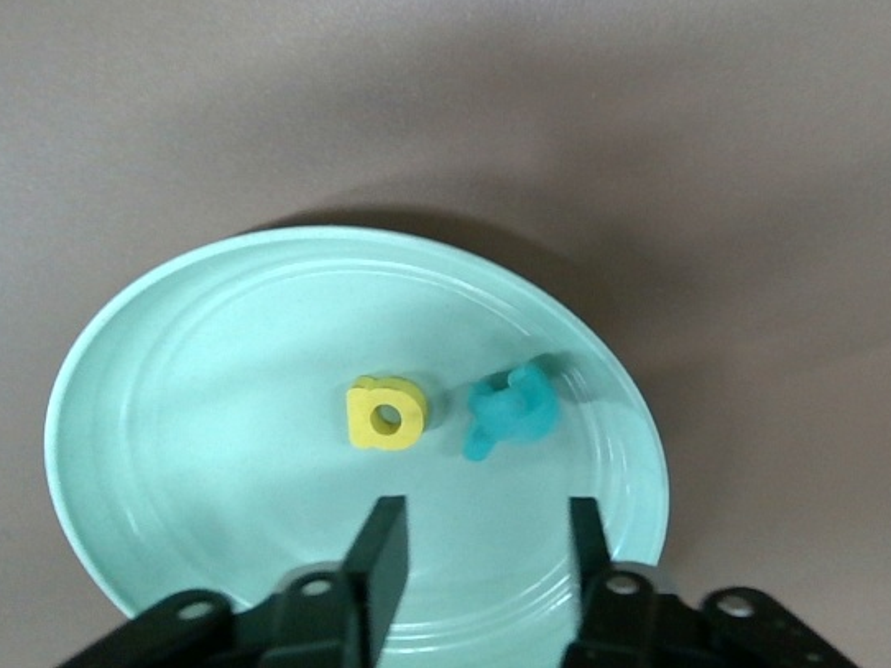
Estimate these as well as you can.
- fingertip advance needed to reach the green plate located at (194, 349): 0.041 m.
- claw alignment to the green plate located at (194, 349): Left 0.095 m, then up 0.040 m.
